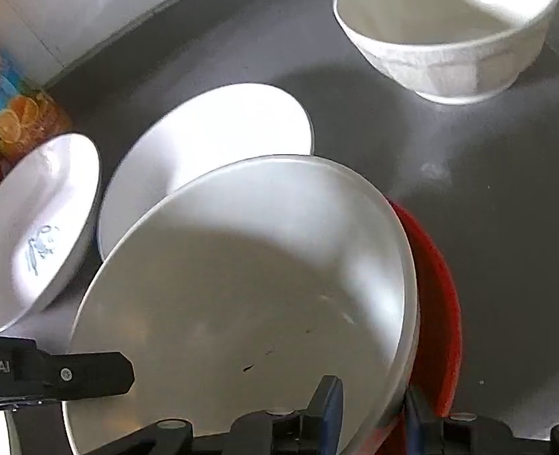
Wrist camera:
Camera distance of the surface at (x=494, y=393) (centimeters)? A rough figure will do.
21

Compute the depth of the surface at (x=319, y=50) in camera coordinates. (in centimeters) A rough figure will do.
41

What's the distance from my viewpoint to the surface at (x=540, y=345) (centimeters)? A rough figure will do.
21

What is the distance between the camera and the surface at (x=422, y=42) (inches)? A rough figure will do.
14

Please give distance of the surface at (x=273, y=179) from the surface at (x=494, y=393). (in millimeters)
145

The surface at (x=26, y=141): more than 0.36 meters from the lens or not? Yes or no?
yes

